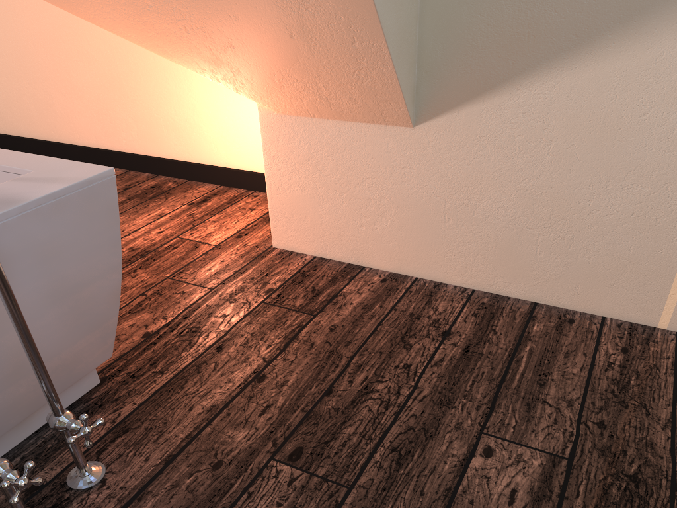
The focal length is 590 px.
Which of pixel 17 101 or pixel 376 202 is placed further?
pixel 17 101

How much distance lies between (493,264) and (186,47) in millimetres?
1229

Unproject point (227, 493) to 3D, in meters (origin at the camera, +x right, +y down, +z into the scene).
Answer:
(-0.25, 0.49, 1.34)

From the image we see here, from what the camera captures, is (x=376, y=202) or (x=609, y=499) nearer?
(x=609, y=499)

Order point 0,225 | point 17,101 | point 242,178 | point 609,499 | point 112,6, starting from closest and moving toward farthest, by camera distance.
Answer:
point 0,225 → point 609,499 → point 112,6 → point 242,178 → point 17,101

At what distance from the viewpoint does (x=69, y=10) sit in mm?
1907

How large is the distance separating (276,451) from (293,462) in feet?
0.19

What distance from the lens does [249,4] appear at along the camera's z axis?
62.5 inches

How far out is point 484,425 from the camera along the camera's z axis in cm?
149

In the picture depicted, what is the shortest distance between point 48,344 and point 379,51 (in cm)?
111

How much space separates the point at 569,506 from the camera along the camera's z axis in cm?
128

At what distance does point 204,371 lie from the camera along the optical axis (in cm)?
171

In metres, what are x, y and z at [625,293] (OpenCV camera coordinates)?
(0.89, 0.05, 1.82)

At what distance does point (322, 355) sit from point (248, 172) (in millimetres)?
1453

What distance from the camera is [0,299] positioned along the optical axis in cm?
113

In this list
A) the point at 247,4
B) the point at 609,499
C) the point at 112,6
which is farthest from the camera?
the point at 112,6

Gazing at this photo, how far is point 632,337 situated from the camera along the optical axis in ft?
5.89

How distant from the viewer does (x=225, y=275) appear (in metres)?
2.20

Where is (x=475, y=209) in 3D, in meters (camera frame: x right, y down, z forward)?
(0.44, -0.22, 1.90)

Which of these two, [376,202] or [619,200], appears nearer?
[619,200]

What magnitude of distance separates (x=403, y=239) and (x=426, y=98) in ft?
1.67

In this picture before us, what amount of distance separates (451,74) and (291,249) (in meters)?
0.95

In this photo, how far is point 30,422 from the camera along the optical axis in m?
1.46
